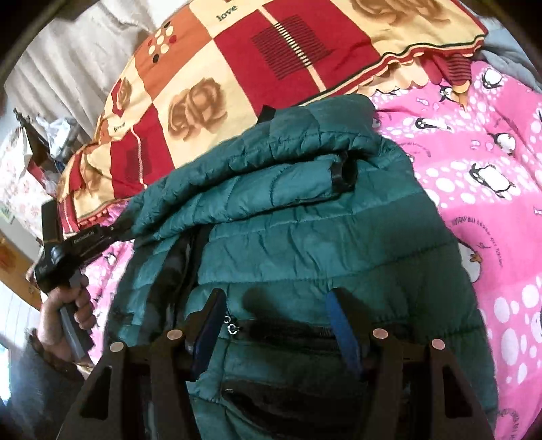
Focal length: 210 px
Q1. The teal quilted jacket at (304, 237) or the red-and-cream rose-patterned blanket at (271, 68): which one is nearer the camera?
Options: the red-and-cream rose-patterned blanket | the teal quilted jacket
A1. the teal quilted jacket

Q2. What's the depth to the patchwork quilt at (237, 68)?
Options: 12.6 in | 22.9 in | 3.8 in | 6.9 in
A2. 12.6 in

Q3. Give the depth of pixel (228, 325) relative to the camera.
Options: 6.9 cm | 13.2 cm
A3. 13.2 cm

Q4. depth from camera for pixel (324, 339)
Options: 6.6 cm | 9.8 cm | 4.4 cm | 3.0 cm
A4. 9.8 cm

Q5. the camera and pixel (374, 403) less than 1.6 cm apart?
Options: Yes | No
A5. No

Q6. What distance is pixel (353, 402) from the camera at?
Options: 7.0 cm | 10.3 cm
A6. 7.0 cm

